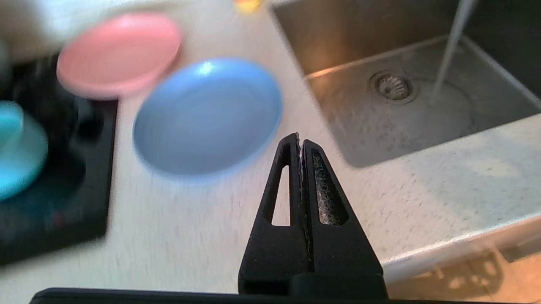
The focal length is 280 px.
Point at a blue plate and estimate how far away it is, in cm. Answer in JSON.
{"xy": [207, 116], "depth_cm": 39.2}
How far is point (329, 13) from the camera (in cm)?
61.1
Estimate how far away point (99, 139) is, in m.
0.391
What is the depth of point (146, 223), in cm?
31.6
